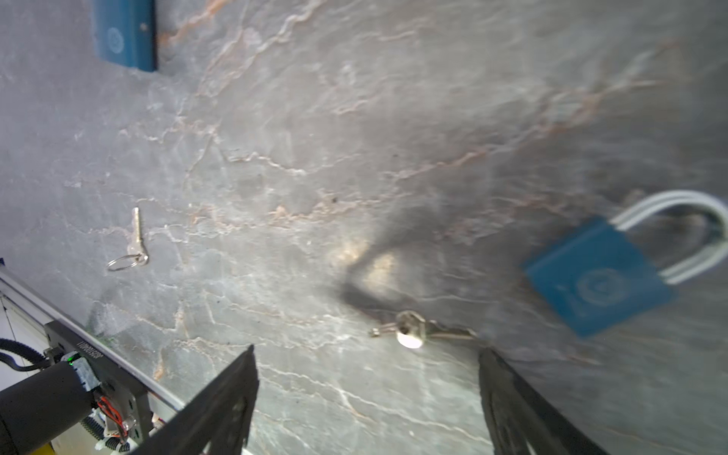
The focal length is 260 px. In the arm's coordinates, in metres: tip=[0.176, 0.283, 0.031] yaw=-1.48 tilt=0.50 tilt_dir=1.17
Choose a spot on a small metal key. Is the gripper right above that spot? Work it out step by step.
Small metal key: pixel (137, 251)
Spot straight below the gripper: (385, 331)
Gap right in the image ≈ -0.196 m
Gap up in the image ≈ 0.004 m
Image right, in the arm's axes = (cos(yaw), sin(yaw)) = (cos(-1.48), sin(-1.48)) = (0.091, -0.996)
Image up, in the arm's axes = (-sin(yaw), cos(yaw)) = (0.996, 0.091)
Move = gap right · image right + gap up · image up = -0.196 · (0.091, -0.996) + 0.004 · (0.996, 0.091) = (-0.014, 0.196) m
Target = tip + move = (0.176, 0.283) + (-0.014, 0.196) = (0.162, 0.479) m
Length of the move = √((-0.014)² + 0.196²) = 0.196 m
Lined up (within 0.02 m)? 0.196 ≥ 0.02, so no
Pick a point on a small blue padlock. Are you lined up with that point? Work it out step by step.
Small blue padlock: pixel (595, 277)
Spot straight below the gripper: (385, 331)
Gap right in the image ≈ 0.063 m
Gap up in the image ≈ 0.041 m
Image right, in the arm's axes = (cos(yaw), sin(yaw)) = (cos(-1.48), sin(-1.48)) = (0.091, -0.996)
Image up, in the arm's axes = (-sin(yaw), cos(yaw)) = (0.996, 0.091)
Move = gap right · image right + gap up · image up = 0.063 · (0.091, -0.996) + 0.041 · (0.996, 0.091) = (0.047, -0.059) m
Target = tip + move = (0.176, 0.283) + (0.047, -0.059) = (0.223, 0.224) m
Length of the move = √(0.047² + (-0.059)²) = 0.075 m
Lined up (within 0.02 m)? 0.075 ≥ 0.02, so no
